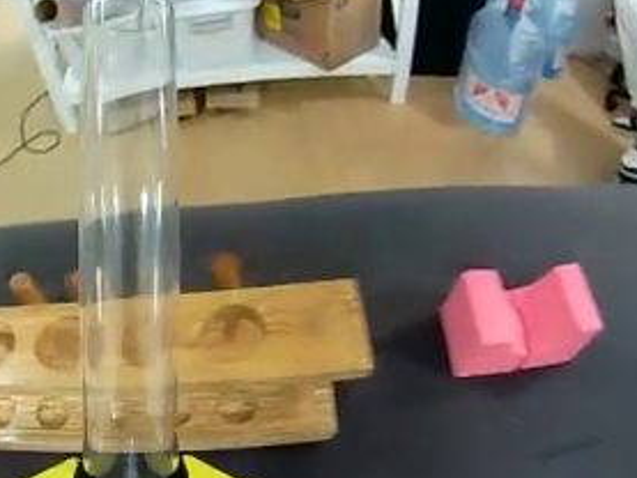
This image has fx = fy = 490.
Need depth of pixel x=242, y=175 from the camera. I need it in feet.
Answer: Roughly 4.5 ft.
What's the depth to pixel x=454, y=95 (feet)?
Answer: Roughly 5.7 ft.
If you measured from the camera, would pixel x=481, y=391 or pixel x=396, y=81 be closer?
Answer: Pixel x=481, y=391.
Pick the nearer of pixel x=357, y=348 and pixel x=481, y=28.
Answer: Pixel x=357, y=348.
please estimate depth for pixel x=60, y=12
I need it in feet.
Answer: Roughly 3.6 ft.
